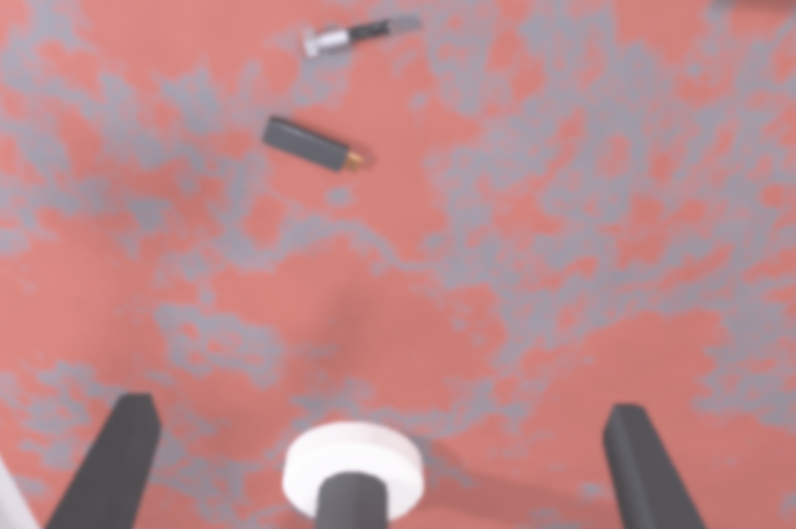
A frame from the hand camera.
How far does the bolt at (343,36) sit from the gripper fingertips?
[1] 6.8 cm
[2] 18.2 cm
[3] 11.1 cm
2
Which is closer to your fingertips, the point at (343,353) or the point at (517,162)?
[1] the point at (343,353)
[2] the point at (517,162)
2
Please say whether the plug at (311,147) lies to the right of the robot's hand.
[1] No
[2] Yes
1
7 cm forward along the gripper axis — would that still leave it short of the plug at (311,147)?
[1] Yes
[2] No
1
